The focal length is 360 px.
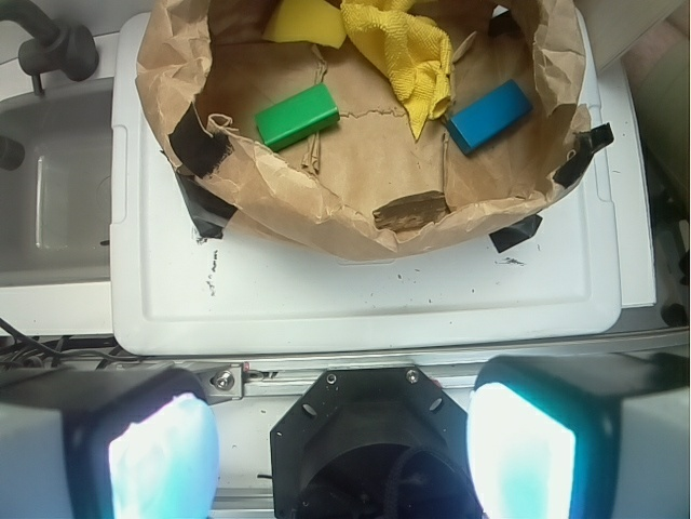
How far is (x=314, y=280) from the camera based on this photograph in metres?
0.281

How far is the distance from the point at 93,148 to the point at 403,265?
30.4 cm

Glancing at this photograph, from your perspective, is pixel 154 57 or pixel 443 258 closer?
pixel 154 57

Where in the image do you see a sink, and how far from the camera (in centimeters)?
[54, 195], 32.8 centimeters

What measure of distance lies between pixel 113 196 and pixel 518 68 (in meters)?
0.345

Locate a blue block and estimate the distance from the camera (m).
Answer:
(489, 116), 0.266 m

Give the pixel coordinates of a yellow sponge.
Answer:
[306,22]

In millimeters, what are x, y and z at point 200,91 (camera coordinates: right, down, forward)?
(-63, -85, 172)

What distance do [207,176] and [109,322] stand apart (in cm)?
19.3

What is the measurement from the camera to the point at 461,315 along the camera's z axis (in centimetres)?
27.5

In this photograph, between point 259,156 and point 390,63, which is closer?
point 259,156

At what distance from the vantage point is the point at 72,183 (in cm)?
32.5

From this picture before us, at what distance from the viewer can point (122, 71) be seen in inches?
11.67

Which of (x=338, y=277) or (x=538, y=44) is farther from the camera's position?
(x=338, y=277)

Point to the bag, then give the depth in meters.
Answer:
(324, 211), 0.160 meters

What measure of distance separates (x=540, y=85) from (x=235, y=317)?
260 mm

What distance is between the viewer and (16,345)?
11.63 inches

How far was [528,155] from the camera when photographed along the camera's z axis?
27.3 centimetres

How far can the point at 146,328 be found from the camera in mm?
281

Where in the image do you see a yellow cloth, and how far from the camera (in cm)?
[405,49], 25.2 cm

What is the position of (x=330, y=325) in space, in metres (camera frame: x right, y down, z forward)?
(0.002, 0.048, 0.278)

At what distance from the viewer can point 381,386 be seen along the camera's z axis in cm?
26.0

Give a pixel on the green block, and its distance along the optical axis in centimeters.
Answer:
(296, 116), 26.8 centimeters
